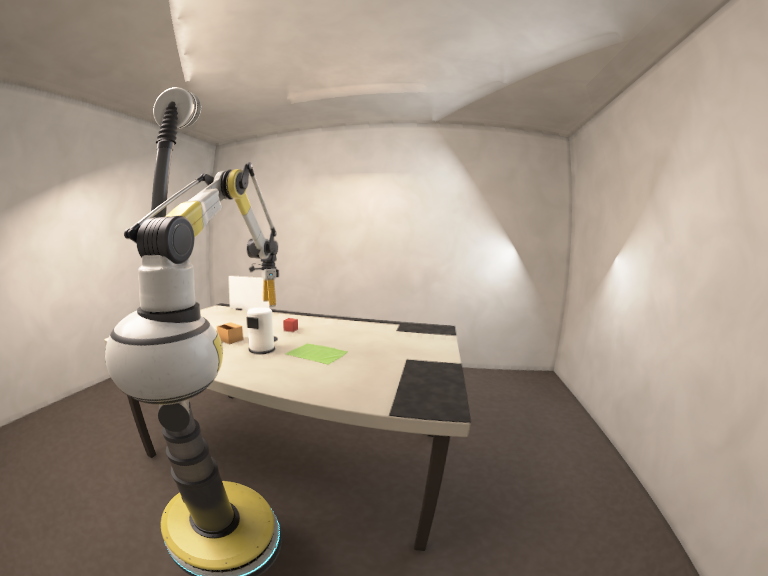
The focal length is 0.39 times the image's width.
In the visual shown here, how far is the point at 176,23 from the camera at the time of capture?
895 millimetres

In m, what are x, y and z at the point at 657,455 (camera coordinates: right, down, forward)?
(1.513, 0.927, 0.961)

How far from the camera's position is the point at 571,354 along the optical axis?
2413 millimetres

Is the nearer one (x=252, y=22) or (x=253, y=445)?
(x=252, y=22)

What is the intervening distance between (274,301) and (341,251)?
1.834m

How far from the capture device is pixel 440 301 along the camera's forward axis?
2924 millimetres

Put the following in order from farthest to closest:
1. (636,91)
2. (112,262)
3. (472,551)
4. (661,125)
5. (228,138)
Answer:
(228,138) > (112,262) > (636,91) > (661,125) > (472,551)

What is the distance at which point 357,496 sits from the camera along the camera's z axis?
123.8 centimetres

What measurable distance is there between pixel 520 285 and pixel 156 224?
9.540 ft

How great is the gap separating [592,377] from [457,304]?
1.472 m

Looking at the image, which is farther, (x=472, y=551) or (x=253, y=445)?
(x=253, y=445)

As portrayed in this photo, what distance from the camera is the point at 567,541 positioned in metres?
0.814

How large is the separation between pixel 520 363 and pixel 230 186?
300.9 cm

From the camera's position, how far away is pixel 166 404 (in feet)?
1.795

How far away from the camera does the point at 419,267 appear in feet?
9.571

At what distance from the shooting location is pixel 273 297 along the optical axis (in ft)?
4.131

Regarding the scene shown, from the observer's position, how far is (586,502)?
1019mm

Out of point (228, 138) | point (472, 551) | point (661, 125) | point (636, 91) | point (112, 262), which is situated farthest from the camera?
point (228, 138)

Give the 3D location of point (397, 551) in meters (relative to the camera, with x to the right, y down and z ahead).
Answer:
(0.056, 1.100, 0.903)

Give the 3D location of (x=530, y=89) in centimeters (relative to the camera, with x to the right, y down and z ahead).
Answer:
(111.1, -150.6, 172.4)

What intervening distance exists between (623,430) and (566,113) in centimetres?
252.9

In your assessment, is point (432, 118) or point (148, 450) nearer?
point (148, 450)

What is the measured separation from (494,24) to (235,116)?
2.456m
